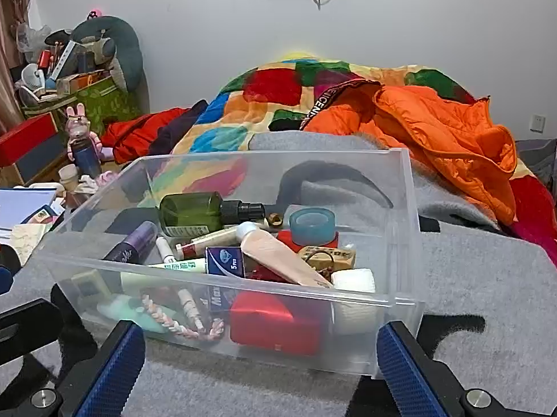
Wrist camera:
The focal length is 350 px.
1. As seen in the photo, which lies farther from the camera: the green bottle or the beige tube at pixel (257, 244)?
the green bottle
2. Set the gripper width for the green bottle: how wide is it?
~0.036 meters
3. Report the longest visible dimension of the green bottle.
~0.097 meters
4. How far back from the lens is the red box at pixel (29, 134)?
~1.065 meters
